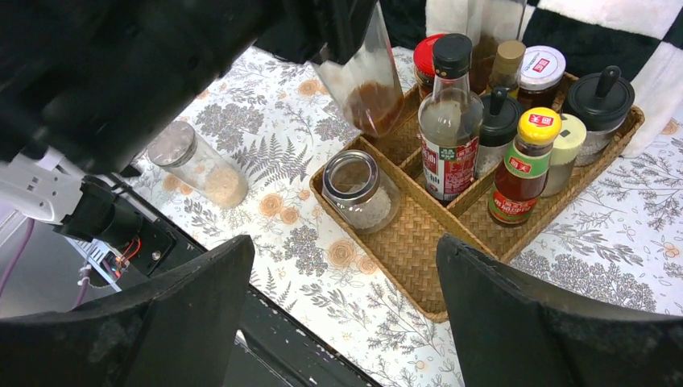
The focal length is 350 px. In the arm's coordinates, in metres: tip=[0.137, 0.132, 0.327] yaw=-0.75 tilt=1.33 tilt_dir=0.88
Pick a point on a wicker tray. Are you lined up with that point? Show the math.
Wicker tray: pixel (399, 247)
Where the gripper would land, going straight down: (411, 320)
Gap right in the image ≈ -0.008 m
Gap up in the image ≈ 0.094 m
Image right, in the arm's axes = (cos(yaw), sin(yaw)) = (cos(-0.75), sin(-0.75)) = (0.732, -0.682)
Image up, in the arm's axes = (-sin(yaw), cos(yaw)) = (0.682, 0.732)
Move = gap right × image right + gap up × image up = -0.008 × (0.732, -0.682) + 0.094 × (0.682, 0.732) = (0.058, 0.074) m
Goal = tip + move = (0.137, 0.132) + (0.058, 0.074) = (0.195, 0.206) m
Length of the move = √(0.058² + 0.074²) = 0.094 m
Lined up (within 0.02 m)? 0.094 ≥ 0.02, so no
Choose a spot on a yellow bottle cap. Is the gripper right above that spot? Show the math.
Yellow bottle cap: pixel (539, 126)
Where the gripper would land, going straight down: (411, 320)
Gap right in the image ≈ 0.135 m
Gap up in the image ≈ 0.131 m
Image right, in the arm's axes = (cos(yaw), sin(yaw)) = (cos(-0.75), sin(-0.75)) = (0.732, -0.682)
Image up, in the arm's axes = (-sin(yaw), cos(yaw)) = (0.682, 0.732)
Move = gap right × image right + gap up × image up = 0.135 × (0.732, -0.682) + 0.131 × (0.682, 0.732) = (0.188, 0.004) m
Goal = tip + move = (0.137, 0.132) + (0.188, 0.004) = (0.325, 0.136) m
Length of the move = √(0.188² + 0.004²) = 0.188 m
Lined up (within 0.02 m)? 0.188 ≥ 0.02, so no
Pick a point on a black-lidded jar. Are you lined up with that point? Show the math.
Black-lidded jar: pixel (601, 96)
Where the gripper would land, going straight down: (411, 320)
Gap right in the image ≈ 0.230 m
Gap up in the image ≈ 0.207 m
Image right, in the arm's axes = (cos(yaw), sin(yaw)) = (cos(-0.75), sin(-0.75)) = (0.732, -0.682)
Image up, in the arm's axes = (-sin(yaw), cos(yaw)) = (0.682, 0.732)
Move = gap right × image right + gap up × image up = 0.230 × (0.732, -0.682) + 0.207 × (0.682, 0.732) = (0.310, -0.005) m
Goal = tip + move = (0.137, 0.132) + (0.310, -0.005) = (0.447, 0.127) m
Length of the move = √(0.310² + (-0.005)²) = 0.310 m
Lined up (within 0.02 m)? 0.310 ≥ 0.02, so no
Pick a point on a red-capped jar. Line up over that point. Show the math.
Red-capped jar: pixel (423, 60)
Where the gripper would land, going straight down: (411, 320)
Gap right in the image ≈ 0.051 m
Gap up in the image ≈ 0.283 m
Image right, in the arm's axes = (cos(yaw), sin(yaw)) = (cos(-0.75), sin(-0.75)) = (0.732, -0.682)
Image up, in the arm's axes = (-sin(yaw), cos(yaw)) = (0.682, 0.732)
Move = gap right × image right + gap up × image up = 0.051 × (0.732, -0.682) + 0.283 × (0.682, 0.732) = (0.230, 0.172) m
Goal = tip + move = (0.137, 0.132) + (0.230, 0.172) = (0.367, 0.304) m
Length of the move = √(0.230² + 0.172²) = 0.287 m
Lined up before the move (within 0.02 m)? 0.287 ≥ 0.02, so no
